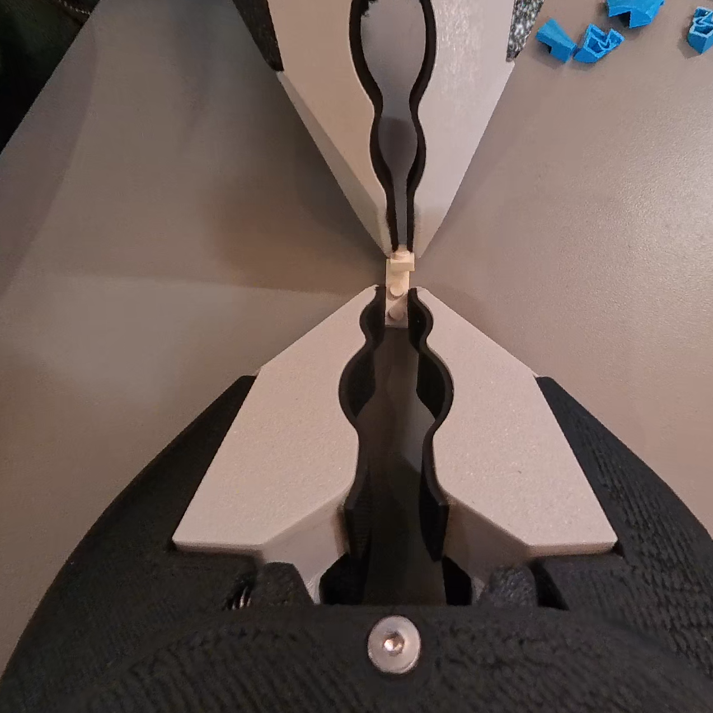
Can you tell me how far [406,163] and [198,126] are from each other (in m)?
0.082

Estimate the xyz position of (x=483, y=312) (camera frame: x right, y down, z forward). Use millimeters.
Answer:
(45, -16, 150)

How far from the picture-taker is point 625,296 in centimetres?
14.7

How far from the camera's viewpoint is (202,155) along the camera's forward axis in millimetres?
173

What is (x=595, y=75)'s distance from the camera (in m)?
0.167

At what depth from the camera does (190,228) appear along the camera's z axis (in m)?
0.167

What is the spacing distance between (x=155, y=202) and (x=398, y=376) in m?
0.110

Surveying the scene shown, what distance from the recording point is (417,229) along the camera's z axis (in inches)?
5.46

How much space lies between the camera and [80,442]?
153mm

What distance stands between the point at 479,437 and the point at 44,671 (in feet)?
0.216

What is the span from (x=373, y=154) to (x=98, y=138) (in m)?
0.117

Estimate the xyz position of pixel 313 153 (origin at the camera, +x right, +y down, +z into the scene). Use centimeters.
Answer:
(-1.5, -7.8, 17.0)

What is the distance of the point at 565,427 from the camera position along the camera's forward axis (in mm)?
81

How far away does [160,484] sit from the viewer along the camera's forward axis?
78 mm

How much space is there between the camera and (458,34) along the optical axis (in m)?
0.103

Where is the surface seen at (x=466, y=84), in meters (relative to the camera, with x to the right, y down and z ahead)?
(0.029, -0.070, 0.109)

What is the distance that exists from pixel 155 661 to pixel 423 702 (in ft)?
0.096

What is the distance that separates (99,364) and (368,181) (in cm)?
10.6
